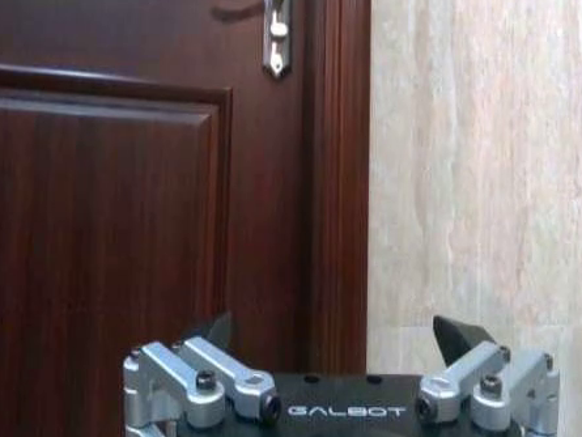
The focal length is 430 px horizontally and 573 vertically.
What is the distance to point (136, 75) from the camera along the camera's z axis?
632mm

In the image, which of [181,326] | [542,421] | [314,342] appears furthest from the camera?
[181,326]

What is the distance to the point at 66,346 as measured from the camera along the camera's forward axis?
618 mm

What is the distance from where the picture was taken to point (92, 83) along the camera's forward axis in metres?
0.621

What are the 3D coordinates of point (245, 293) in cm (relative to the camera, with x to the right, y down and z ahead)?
(-6.9, 8.5, 65.8)

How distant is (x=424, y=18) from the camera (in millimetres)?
601

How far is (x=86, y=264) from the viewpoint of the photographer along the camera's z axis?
622 millimetres

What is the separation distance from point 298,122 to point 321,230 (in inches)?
6.20

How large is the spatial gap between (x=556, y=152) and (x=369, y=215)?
0.310 metres

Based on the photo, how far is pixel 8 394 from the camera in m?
0.607

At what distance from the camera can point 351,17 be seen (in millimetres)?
571

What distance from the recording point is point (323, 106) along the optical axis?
1.908ft

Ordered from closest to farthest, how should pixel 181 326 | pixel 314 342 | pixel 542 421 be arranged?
pixel 542 421
pixel 314 342
pixel 181 326

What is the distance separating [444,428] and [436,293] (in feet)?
1.636

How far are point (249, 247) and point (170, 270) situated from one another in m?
0.117

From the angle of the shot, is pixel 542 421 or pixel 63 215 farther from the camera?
pixel 63 215

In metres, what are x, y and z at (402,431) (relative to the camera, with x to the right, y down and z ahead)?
(0.033, 0.046, 0.125)

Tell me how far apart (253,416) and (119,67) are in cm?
58.7

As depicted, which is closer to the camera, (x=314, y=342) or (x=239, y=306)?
(x=314, y=342)

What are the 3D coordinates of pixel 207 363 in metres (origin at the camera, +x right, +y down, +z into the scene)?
(-0.029, 0.037, 0.152)

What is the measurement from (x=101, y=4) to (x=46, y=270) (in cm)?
29.6

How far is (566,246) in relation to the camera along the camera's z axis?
0.627m
